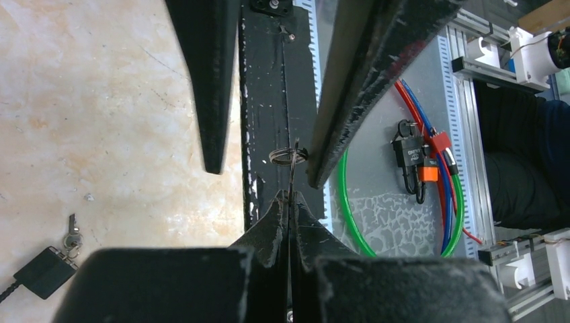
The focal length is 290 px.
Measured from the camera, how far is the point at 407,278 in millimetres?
37

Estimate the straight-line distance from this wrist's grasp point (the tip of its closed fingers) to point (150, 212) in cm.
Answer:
22.8

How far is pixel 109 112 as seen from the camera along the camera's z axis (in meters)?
0.31

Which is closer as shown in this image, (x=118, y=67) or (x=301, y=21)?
(x=118, y=67)

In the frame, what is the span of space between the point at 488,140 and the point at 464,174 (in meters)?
0.37

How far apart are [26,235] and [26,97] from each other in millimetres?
130

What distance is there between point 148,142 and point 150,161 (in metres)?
0.02

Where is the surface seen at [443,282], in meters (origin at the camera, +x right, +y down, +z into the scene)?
(0.017, 0.013, 0.032)

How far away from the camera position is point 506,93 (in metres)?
0.89

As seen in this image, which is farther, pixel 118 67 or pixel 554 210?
pixel 554 210

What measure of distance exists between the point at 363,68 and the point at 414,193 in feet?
1.63

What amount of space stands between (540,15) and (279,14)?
417.6cm

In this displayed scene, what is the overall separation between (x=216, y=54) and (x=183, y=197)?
289 millimetres

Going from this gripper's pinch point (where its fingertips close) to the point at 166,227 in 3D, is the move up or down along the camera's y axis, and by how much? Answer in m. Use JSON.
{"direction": "down", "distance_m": 0.054}

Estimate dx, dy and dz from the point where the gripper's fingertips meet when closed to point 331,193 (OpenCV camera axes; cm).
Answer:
(6.2, 2.8, 28.8)

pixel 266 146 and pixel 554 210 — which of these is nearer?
pixel 266 146

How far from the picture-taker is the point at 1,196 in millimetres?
257

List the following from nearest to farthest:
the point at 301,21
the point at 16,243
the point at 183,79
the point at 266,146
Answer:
the point at 16,243
the point at 183,79
the point at 266,146
the point at 301,21

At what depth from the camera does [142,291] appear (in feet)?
0.10

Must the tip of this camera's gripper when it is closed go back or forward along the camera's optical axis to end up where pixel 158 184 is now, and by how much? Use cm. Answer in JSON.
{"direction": "forward", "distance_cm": 17.4}

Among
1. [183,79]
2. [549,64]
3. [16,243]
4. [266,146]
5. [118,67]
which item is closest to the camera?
[16,243]

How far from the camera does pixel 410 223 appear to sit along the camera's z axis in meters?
0.52

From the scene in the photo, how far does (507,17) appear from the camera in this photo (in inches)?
123.45

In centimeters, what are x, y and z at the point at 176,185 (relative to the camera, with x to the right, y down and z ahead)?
(-13.0, 2.7, 33.3)

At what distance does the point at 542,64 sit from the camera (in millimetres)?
765

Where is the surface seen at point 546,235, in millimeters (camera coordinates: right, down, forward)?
(644, 186, 719)

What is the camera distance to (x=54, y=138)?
281 mm
